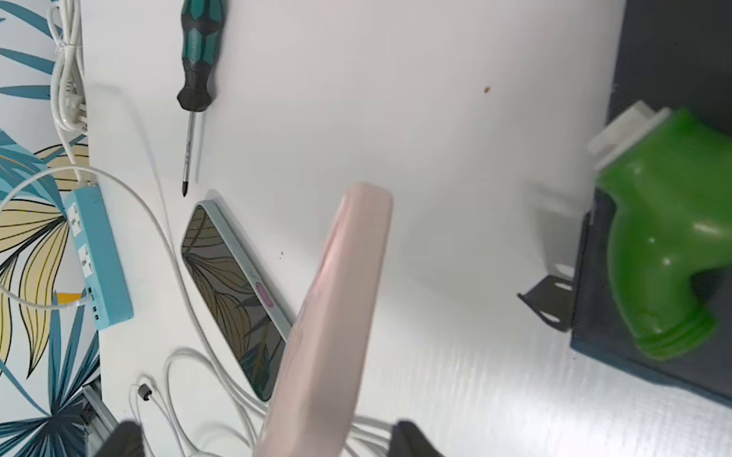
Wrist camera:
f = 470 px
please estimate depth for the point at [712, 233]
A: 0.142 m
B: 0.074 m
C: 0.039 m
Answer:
A
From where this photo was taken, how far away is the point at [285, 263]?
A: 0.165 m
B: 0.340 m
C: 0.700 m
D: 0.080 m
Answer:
B
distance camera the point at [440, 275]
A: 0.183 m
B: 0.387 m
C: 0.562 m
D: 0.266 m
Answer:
D
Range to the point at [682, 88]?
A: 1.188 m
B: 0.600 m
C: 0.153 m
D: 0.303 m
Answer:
C
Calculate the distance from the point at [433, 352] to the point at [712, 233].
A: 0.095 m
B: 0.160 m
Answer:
B
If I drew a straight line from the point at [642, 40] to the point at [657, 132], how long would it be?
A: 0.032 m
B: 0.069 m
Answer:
A
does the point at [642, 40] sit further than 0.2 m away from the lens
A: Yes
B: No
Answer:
B
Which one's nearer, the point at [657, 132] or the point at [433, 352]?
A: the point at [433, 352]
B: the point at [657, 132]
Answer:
B
